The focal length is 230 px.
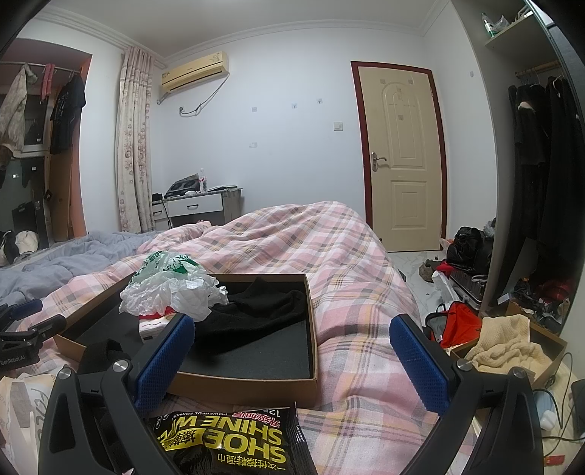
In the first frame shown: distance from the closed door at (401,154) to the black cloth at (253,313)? 2.23 m
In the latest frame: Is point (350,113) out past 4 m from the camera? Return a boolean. false
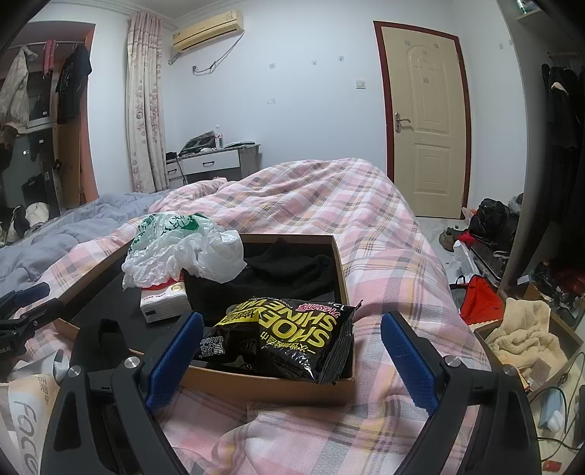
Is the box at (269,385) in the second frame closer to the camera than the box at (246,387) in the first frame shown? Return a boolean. true
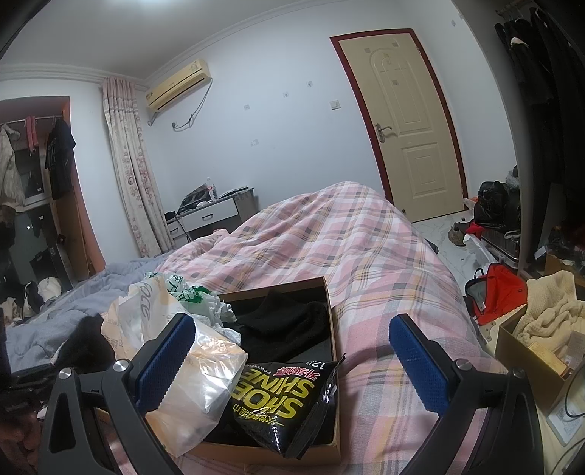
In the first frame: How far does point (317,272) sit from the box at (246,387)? 0.32 m
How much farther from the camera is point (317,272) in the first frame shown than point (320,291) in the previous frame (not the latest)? 0.22 m
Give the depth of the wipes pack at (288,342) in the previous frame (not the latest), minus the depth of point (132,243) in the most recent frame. -1.56 m
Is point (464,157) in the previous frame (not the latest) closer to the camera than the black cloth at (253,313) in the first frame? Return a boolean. false
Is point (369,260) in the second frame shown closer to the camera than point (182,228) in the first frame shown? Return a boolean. true
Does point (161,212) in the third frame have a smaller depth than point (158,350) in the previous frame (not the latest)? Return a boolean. false
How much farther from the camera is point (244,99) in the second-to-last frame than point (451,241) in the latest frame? 0.51 m
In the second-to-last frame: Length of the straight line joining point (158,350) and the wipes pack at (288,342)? 0.07 m
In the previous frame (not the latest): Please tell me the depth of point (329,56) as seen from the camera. 1.64 m
